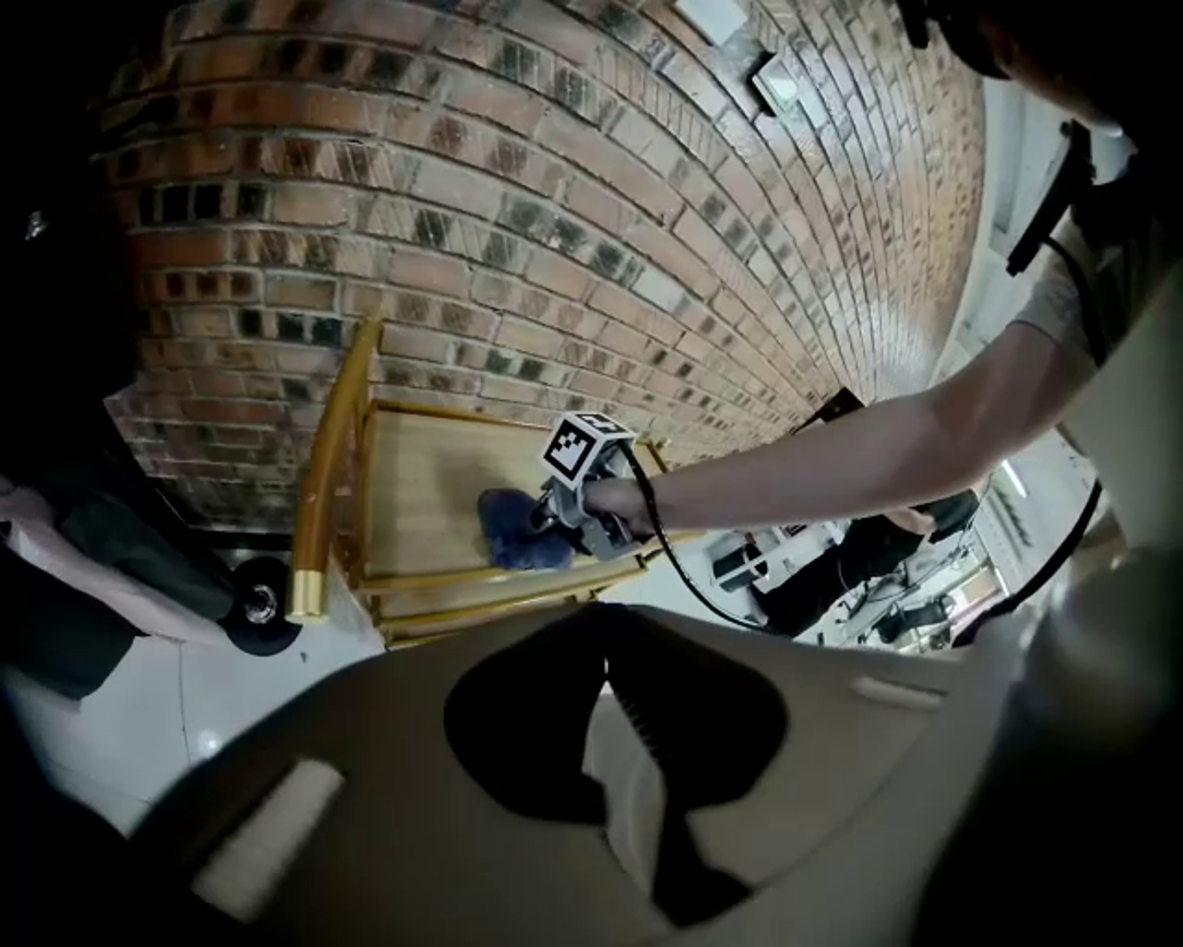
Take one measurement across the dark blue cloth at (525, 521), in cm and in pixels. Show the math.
True span: about 10.0 cm
Edge pixels: (525, 494), (525, 568)
Span in pixels = 568 - 494 = 74 px
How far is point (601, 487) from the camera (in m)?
0.305
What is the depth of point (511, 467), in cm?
46.3
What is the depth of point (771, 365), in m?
0.779
